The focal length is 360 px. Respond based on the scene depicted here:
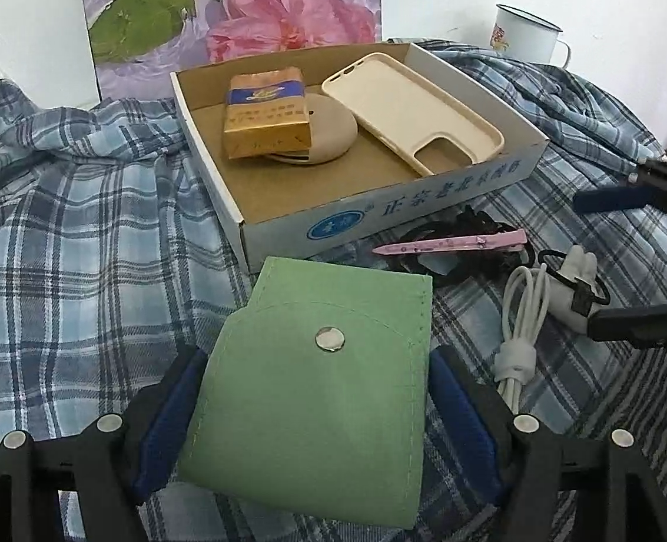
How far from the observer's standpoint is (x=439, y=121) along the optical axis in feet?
0.816

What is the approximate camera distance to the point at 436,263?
0.194 meters

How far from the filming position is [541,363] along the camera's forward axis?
161mm

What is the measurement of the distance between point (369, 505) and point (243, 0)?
364 mm

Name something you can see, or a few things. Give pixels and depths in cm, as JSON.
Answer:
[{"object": "plaid cloth", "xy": [53, 269], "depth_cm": 15.7}, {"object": "cardboard box", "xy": [377, 216], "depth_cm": 18.5}, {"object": "green felt pouch", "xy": [318, 387], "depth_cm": 10.5}]

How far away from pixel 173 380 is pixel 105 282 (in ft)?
0.369

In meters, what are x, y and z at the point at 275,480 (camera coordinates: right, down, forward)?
(-0.015, 0.056, 0.085)

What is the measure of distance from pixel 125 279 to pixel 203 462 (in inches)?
4.76

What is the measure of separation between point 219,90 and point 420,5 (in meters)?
0.344

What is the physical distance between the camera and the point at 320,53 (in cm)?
27.6

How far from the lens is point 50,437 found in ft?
0.380

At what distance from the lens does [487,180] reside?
21.9cm

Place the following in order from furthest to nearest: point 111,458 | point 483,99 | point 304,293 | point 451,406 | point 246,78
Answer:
point 483,99, point 246,78, point 304,293, point 451,406, point 111,458

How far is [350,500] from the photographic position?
8.1cm

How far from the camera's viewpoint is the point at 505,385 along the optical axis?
0.138 meters

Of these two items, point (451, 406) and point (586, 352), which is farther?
point (586, 352)

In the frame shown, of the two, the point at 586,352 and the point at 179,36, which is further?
the point at 179,36

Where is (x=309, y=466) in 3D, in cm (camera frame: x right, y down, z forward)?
(-0.6, 5.3, 8.8)
